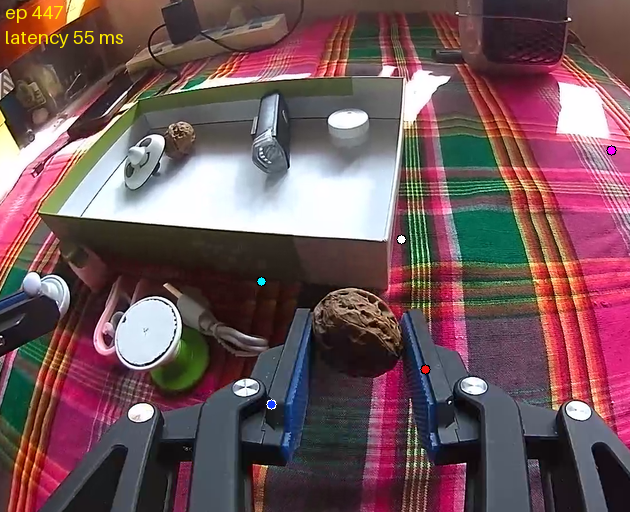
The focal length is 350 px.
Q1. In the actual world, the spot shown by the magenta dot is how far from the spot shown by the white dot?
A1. ~19.4 cm.

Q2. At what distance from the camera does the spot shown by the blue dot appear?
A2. ~7.8 cm.

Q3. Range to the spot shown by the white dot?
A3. ~17.5 cm.

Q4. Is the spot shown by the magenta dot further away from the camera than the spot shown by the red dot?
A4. Yep.

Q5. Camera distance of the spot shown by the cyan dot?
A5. ~17.4 cm.

